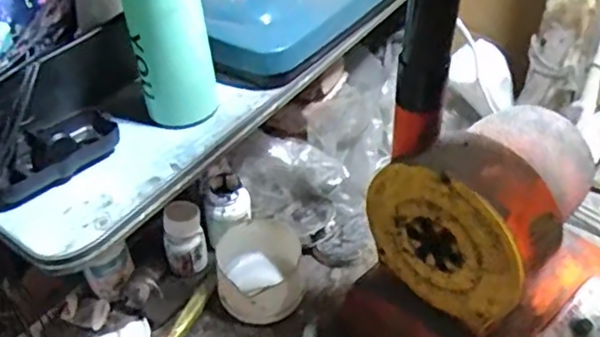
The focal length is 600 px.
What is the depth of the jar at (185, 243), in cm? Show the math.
Opposite edges: (175, 200), (190, 276)
Physical size ≈ 8.3 cm
Size in the image = √((190 - 175)² + (276 - 200)²) = 77 px
Distance from the camera = focal length · physical size / size in the image = 600 · 8.3 / 77 = 64.7 cm
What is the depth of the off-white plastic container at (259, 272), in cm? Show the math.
Opposite edges: (261, 218), (261, 325)
Physical size ≈ 11.1 cm
Size in the image = 325 - 218 = 107 px
Distance from the camera = focal length · physical size / size in the image = 600 · 11.1 / 107 = 62.2 cm
